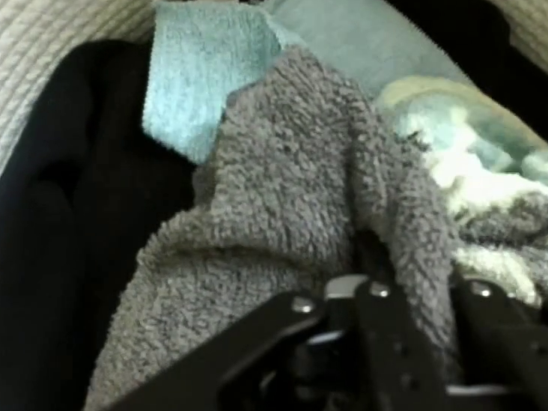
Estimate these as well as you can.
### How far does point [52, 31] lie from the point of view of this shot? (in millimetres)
around 247 millimetres

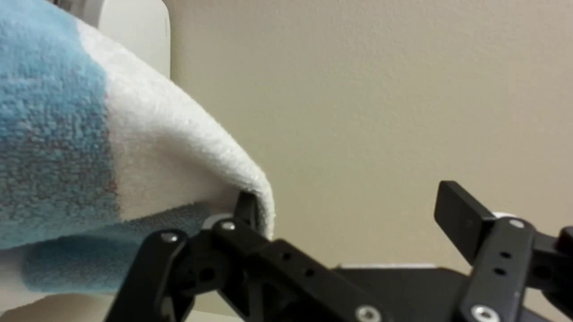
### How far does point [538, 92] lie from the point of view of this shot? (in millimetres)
around 586 millimetres

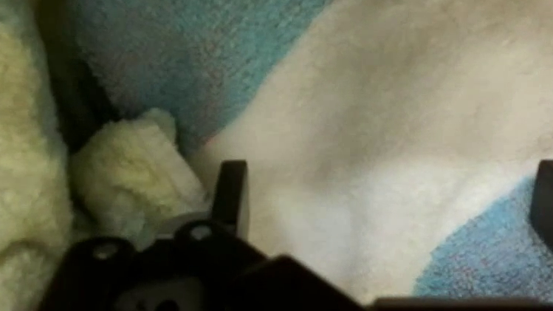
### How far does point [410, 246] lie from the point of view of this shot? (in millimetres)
around 166 millimetres

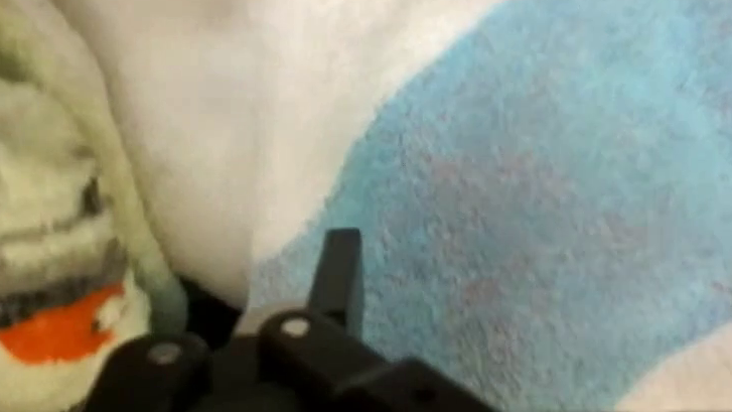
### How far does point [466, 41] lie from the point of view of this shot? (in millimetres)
around 177 millimetres

